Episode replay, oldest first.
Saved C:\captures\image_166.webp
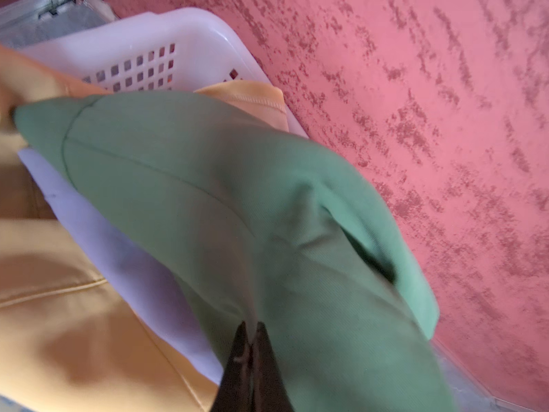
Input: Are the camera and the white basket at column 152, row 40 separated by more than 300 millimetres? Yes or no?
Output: no
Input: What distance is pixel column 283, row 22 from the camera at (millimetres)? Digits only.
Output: 202
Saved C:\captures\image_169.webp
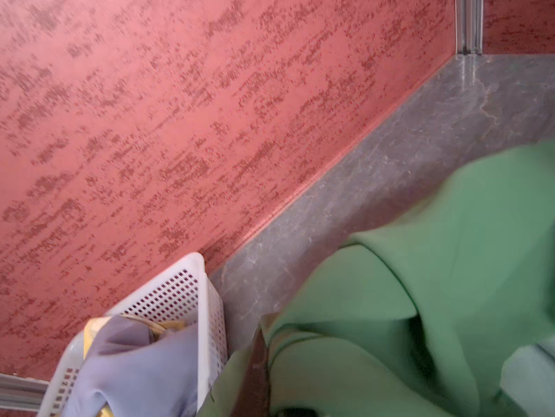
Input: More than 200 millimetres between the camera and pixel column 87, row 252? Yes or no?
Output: yes
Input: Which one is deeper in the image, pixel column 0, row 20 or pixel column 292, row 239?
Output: pixel column 292, row 239
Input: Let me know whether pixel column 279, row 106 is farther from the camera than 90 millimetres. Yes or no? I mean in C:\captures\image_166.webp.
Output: yes
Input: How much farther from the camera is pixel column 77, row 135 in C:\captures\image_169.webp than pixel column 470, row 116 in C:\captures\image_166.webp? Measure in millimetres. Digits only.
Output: 128
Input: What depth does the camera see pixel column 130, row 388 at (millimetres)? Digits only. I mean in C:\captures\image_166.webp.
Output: 107
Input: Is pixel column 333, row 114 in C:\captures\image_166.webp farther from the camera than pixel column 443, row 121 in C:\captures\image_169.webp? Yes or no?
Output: no
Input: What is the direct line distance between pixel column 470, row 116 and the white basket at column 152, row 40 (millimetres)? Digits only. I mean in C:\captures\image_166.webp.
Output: 252
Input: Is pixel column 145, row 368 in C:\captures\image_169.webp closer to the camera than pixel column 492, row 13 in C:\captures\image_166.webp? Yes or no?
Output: no
